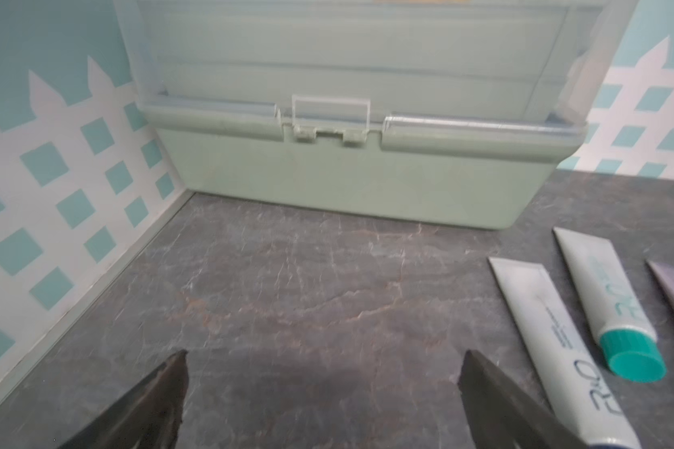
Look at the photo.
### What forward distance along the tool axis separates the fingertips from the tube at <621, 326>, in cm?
7.6 cm.

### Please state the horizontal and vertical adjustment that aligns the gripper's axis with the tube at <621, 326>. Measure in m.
0.213 m right / 0.061 m down.

